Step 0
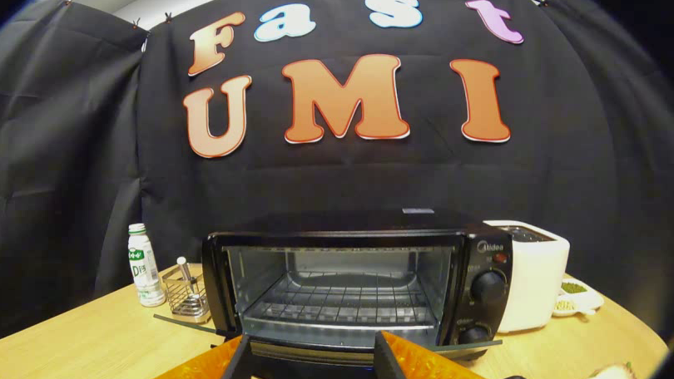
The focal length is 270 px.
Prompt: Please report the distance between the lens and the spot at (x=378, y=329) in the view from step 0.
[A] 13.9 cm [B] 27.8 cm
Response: B

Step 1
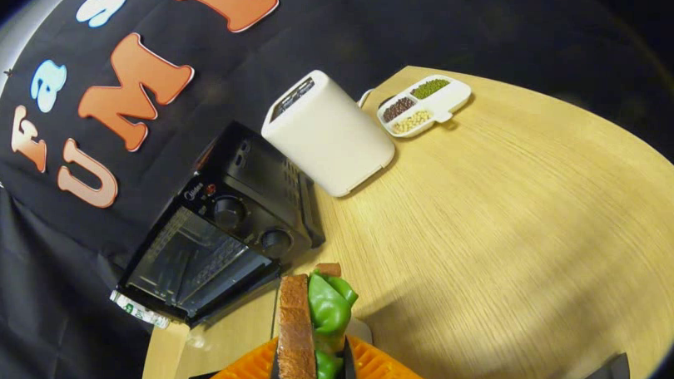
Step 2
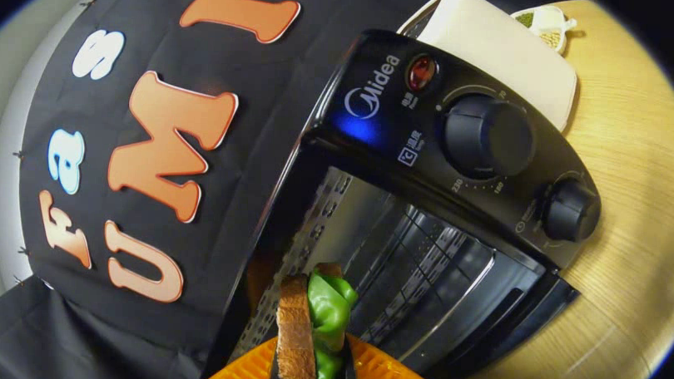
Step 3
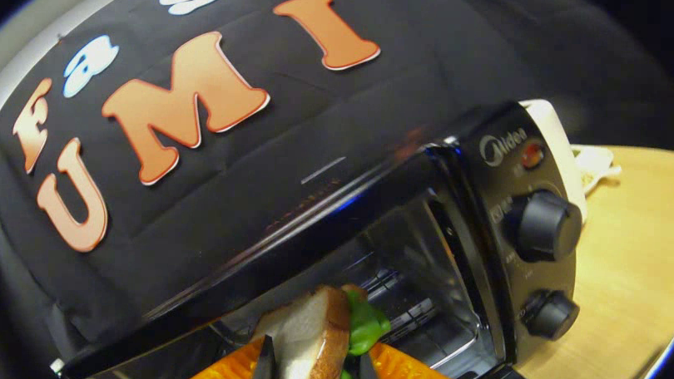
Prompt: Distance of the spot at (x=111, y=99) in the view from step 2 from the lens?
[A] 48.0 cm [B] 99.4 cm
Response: A

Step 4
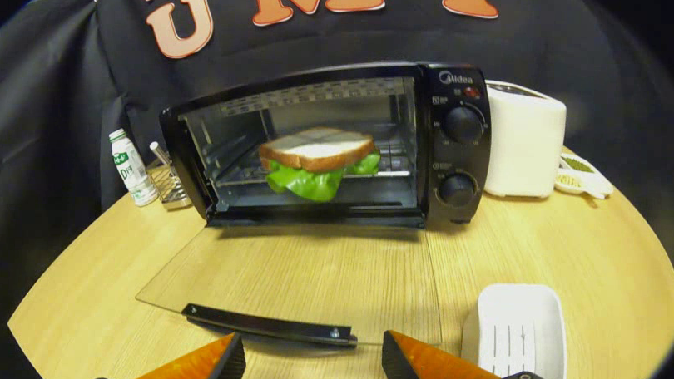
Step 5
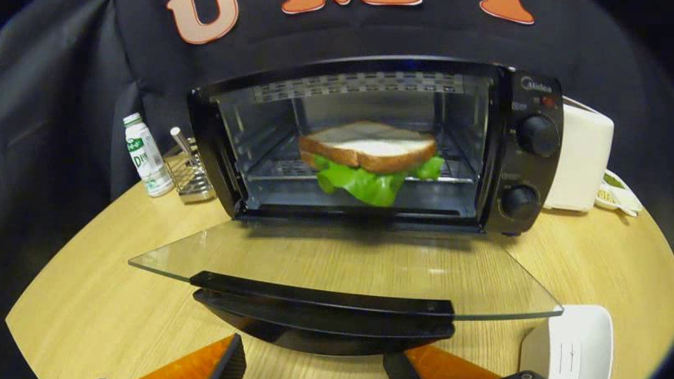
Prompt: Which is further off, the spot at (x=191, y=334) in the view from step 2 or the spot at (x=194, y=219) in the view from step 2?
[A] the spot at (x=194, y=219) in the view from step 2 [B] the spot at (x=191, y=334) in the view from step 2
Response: B

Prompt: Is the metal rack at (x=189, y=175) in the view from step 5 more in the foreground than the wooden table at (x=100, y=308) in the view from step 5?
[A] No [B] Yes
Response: A

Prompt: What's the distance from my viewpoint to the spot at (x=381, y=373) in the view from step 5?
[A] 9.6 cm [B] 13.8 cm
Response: B

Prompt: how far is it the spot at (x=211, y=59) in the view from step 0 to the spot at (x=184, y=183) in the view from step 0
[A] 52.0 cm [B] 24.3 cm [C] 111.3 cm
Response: A

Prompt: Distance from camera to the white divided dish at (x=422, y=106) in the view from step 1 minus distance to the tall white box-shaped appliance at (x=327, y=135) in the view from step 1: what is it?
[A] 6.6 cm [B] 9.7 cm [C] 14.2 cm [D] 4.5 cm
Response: A

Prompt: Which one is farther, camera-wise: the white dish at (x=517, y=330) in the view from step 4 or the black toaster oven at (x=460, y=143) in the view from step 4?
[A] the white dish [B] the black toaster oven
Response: B

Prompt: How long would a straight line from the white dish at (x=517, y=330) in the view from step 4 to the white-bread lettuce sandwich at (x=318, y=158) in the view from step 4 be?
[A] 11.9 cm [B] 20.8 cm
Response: B

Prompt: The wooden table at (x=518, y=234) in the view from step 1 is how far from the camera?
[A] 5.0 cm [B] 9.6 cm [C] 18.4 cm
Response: C

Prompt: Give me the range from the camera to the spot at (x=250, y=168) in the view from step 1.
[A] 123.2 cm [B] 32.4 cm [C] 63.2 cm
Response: B

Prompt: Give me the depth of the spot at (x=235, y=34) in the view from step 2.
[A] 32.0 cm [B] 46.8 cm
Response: B

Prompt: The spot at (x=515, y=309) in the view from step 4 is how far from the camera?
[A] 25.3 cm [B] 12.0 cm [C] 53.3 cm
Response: B

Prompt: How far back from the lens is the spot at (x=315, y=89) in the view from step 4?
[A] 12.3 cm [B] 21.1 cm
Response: B

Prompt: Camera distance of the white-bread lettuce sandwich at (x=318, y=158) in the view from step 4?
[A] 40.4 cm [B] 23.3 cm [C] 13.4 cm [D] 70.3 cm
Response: B

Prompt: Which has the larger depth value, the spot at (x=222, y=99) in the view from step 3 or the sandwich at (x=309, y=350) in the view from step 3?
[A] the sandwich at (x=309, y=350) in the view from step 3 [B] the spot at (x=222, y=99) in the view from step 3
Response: B

